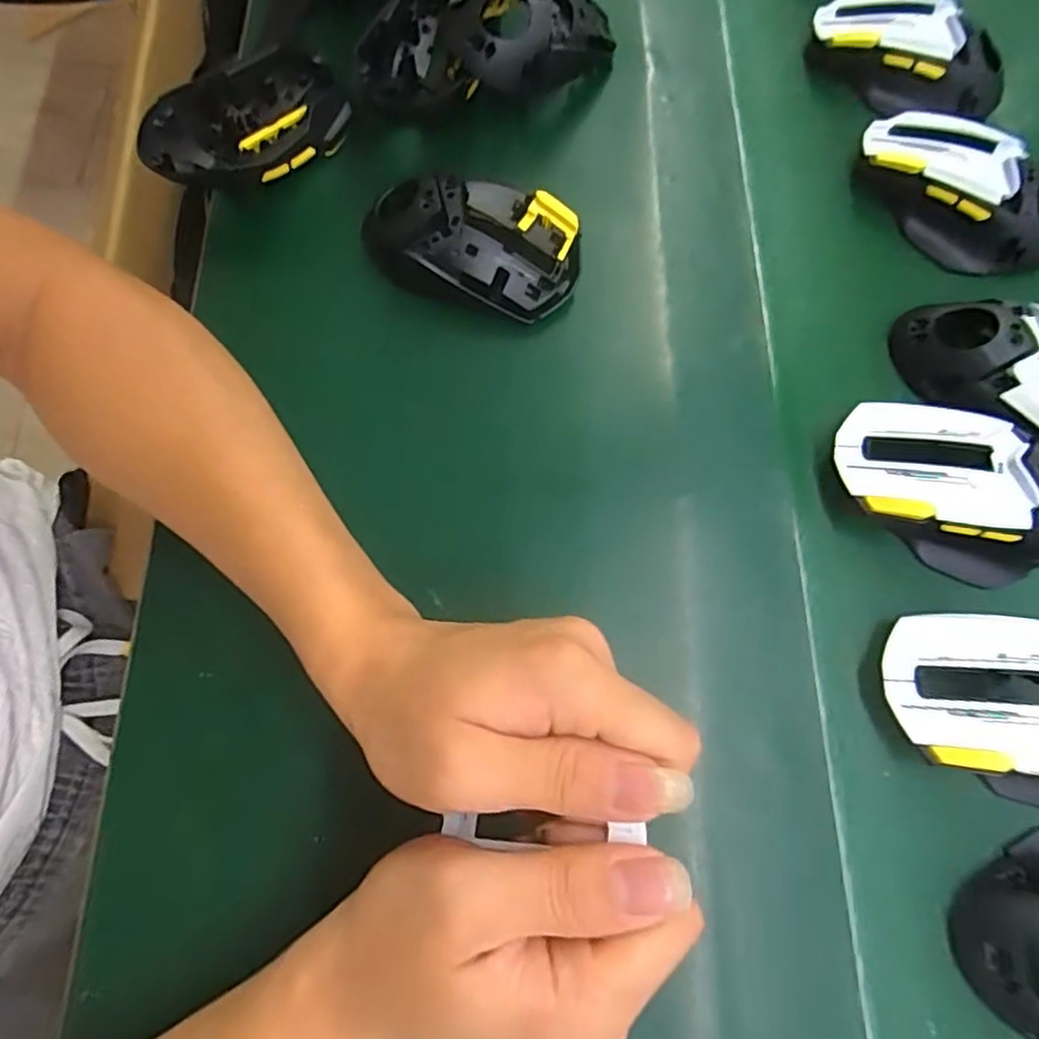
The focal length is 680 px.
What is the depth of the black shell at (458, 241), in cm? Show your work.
Edge pixels: (367, 213), (578, 278)
True size ≈ 11.5 cm
Size in pixels = √((578 - 367)² + (278 - 213)²) = 221 px
Depth = focal length · true size / size in pixels = 680 · 11.5 / 221 = 35.4 cm
